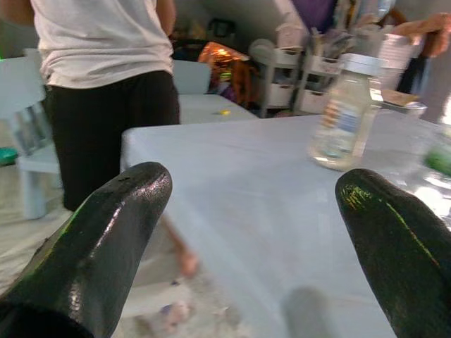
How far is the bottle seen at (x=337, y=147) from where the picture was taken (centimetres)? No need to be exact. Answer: 35 cm, roughly.
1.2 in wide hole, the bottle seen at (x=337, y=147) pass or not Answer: No.
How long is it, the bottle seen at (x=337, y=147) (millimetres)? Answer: Maybe 132 mm.
